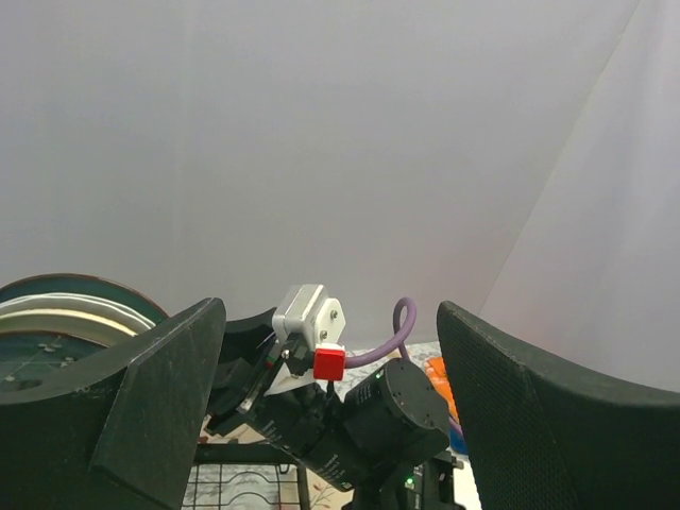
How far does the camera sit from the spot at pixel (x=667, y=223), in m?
approximately 0.754 m
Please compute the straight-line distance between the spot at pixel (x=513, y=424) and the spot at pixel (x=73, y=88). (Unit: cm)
approximately 67.8 cm
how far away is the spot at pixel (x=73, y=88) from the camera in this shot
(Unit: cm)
approximately 56.8 cm
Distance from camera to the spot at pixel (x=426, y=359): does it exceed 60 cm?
yes
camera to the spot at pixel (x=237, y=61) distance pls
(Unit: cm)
approximately 61.6 cm
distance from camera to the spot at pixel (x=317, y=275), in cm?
approximately 89.7 cm
